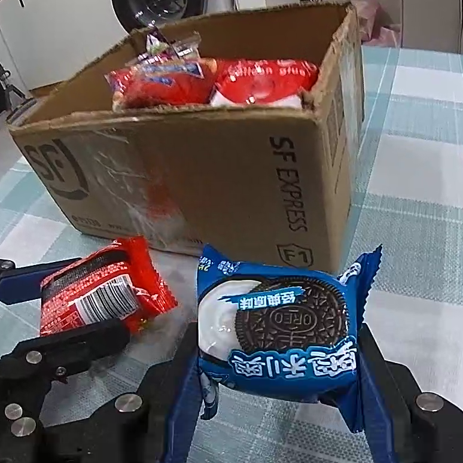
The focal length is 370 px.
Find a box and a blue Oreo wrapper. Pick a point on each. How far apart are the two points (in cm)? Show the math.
Box: pixel (258, 185), depth ≈ 15.4 cm
Blue Oreo wrapper: pixel (278, 333), depth ≈ 9.8 cm
Gap across the image ≈ 5.0 cm
Depth gap = 15.4 - 9.8 = 5.6 cm
Straight-line distance = √(gap across the image² + depth gap²) = √(5.0² + 5.6²) = 7.5 cm
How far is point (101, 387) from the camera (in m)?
0.175
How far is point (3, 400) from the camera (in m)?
0.090
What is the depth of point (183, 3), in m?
1.382
